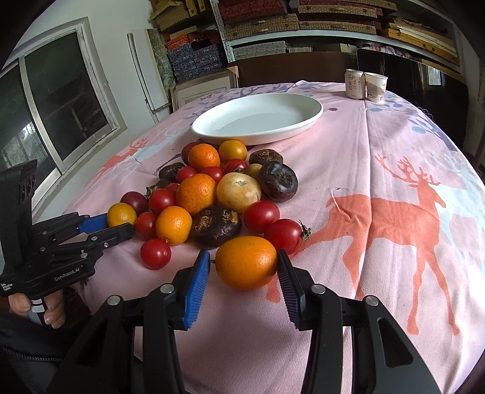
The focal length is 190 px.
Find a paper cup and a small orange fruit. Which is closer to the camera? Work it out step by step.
Paper cup: at (376, 88), depth ≈ 34.0 cm
Small orange fruit: at (245, 262), depth ≈ 10.5 cm
Compare the depths: 10.5 < 34.0
Closer to the camera: small orange fruit
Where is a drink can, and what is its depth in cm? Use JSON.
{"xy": [355, 85], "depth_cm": 37.7}
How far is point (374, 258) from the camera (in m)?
0.115
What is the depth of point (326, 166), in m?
0.213
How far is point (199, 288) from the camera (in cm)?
8.7
